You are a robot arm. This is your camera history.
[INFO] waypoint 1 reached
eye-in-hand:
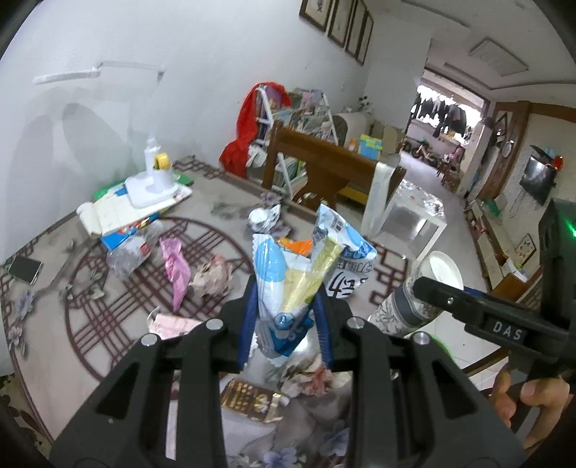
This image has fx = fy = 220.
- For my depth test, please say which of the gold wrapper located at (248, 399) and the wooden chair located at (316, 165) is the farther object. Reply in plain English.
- the wooden chair
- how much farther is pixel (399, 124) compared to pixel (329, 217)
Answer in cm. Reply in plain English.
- It's 286.1 centimetres farther away.
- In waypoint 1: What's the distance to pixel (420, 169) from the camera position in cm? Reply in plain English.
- 417.5 centimetres or so.
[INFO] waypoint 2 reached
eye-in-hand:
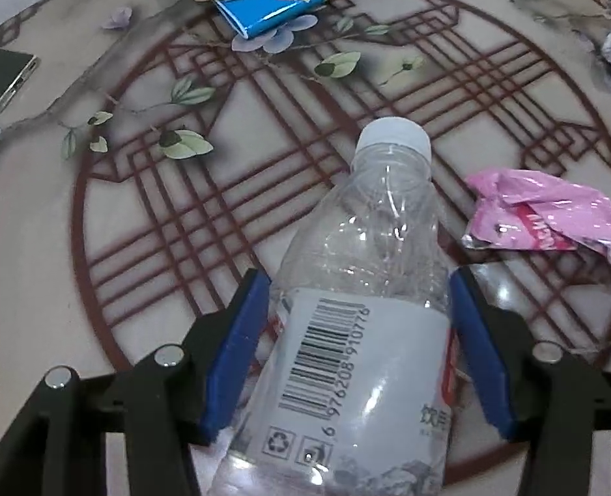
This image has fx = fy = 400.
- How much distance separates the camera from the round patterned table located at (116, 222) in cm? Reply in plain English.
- Somewhere near 25.1 centimetres.
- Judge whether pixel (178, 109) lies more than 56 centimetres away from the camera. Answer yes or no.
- no
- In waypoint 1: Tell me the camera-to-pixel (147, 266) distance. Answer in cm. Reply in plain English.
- About 39.3 centimetres from the camera.
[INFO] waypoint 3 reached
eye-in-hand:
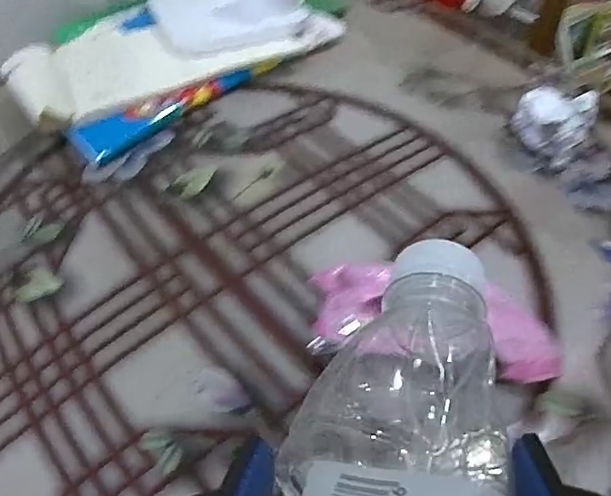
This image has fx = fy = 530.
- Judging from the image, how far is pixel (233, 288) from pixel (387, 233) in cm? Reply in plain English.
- I get 11.0 centimetres.
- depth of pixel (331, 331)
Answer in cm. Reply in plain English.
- That's 27.6 centimetres.
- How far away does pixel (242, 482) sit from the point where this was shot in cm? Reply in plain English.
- Approximately 9.5 centimetres.
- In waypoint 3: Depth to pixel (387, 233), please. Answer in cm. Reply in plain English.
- Roughly 35.4 centimetres.
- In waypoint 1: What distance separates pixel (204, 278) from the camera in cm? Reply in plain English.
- That's 33.5 centimetres.
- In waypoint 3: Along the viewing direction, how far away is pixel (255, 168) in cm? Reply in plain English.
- Its depth is about 39.9 centimetres.
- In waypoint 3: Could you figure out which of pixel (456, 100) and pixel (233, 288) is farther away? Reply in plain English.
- Probably pixel (456, 100).
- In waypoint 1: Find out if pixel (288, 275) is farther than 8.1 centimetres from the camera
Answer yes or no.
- yes
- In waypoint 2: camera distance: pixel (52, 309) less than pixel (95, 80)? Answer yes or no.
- yes
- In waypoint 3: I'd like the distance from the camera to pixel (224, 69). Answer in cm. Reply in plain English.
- 45.3 centimetres or so.
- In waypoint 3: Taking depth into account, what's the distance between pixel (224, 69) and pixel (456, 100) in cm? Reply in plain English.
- About 21.7 centimetres, straight-line.
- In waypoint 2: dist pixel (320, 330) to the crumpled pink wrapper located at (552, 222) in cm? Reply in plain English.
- Roughly 19.0 centimetres.
